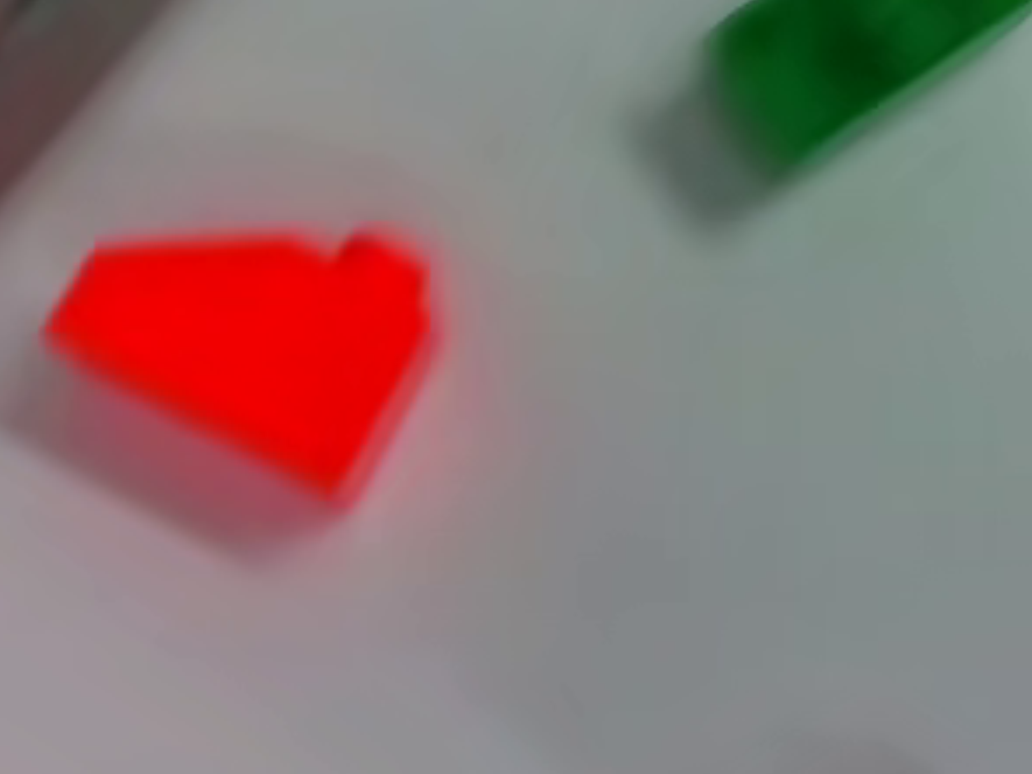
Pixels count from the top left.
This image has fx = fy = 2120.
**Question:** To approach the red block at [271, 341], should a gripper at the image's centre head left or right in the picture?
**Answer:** Left.

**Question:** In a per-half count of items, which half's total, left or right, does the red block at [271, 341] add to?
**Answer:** Left.

